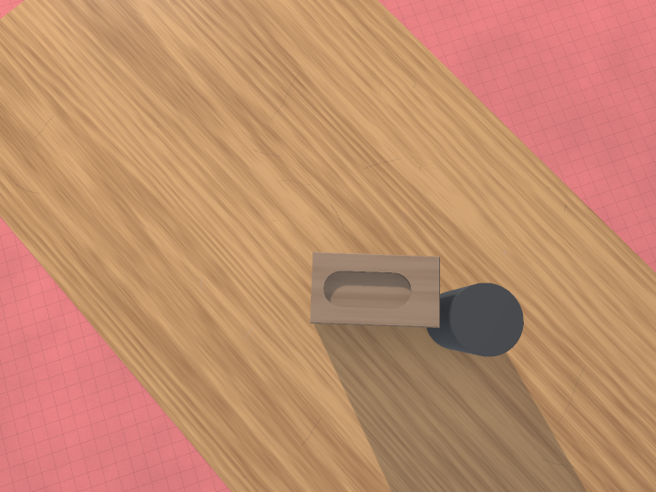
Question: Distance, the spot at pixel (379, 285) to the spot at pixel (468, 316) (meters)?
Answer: 0.044

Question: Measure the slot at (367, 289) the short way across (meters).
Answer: 0.017

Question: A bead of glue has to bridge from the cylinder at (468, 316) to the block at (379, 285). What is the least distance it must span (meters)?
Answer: 0.005

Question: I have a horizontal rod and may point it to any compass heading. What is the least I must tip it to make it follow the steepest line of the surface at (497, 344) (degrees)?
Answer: 0

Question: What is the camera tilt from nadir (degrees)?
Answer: 9

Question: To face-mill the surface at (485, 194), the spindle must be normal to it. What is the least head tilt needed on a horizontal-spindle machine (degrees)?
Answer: 90

